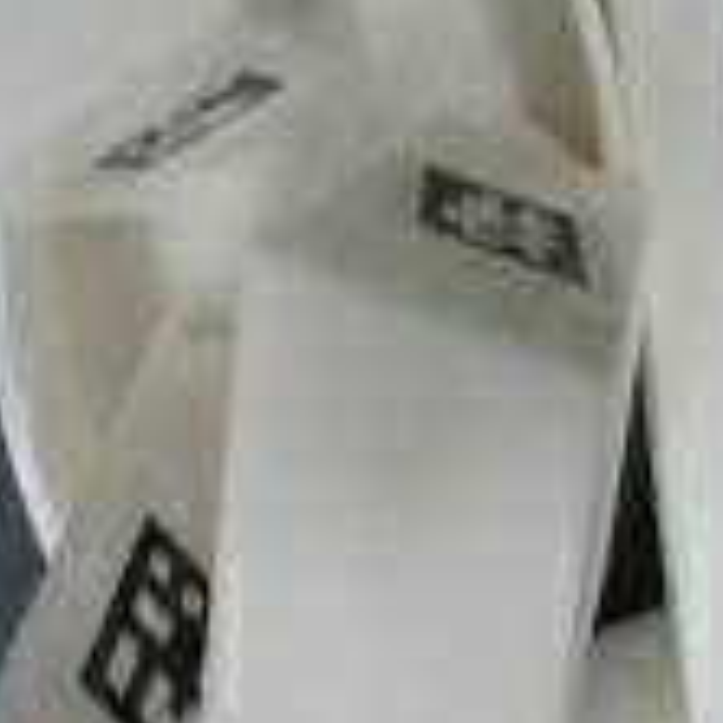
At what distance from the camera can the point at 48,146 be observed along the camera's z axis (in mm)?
104

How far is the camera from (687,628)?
6.68 inches

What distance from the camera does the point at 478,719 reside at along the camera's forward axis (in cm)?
10.6

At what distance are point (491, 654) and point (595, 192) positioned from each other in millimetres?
58

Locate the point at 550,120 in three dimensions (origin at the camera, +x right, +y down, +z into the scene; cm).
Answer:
(3.2, -2.3, 17.3)

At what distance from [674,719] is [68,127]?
12.5cm

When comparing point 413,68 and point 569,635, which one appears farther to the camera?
point 413,68

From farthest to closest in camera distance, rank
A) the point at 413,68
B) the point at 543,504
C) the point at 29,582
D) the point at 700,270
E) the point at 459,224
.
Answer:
the point at 29,582, the point at 413,68, the point at 700,270, the point at 459,224, the point at 543,504

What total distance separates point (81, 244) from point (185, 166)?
0.124ft

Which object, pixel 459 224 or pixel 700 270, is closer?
pixel 459 224

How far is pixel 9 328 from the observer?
0.17m

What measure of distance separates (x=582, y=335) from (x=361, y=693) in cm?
3.1

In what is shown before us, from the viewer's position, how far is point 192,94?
4.47 inches

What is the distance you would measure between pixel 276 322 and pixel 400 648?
0.02 metres

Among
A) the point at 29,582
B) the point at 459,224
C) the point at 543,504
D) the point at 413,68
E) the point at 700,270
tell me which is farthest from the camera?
the point at 29,582

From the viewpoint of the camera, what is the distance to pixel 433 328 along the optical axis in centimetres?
9.9

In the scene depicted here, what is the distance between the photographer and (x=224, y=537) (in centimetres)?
10.5

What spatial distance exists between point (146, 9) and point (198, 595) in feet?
0.21

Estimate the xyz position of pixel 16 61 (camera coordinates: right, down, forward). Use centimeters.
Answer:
(-3.1, -1.5, 10.0)

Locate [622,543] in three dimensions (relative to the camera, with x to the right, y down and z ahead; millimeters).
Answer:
(51, 21, 199)

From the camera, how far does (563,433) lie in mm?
99

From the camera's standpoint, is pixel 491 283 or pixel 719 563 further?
pixel 719 563

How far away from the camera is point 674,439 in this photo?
0.16 metres
